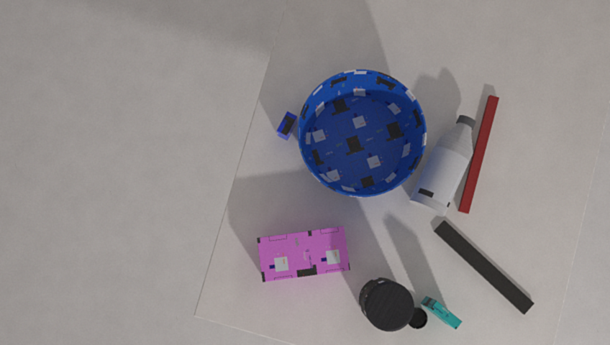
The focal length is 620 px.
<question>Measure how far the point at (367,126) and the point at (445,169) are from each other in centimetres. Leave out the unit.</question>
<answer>15.4</answer>
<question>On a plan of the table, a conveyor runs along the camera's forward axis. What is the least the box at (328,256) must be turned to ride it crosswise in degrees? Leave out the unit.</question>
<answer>8</answer>
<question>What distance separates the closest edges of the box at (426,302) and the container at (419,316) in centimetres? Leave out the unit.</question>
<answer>0.5</answer>
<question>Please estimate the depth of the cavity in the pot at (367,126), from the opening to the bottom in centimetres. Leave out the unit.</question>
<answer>9.2</answer>
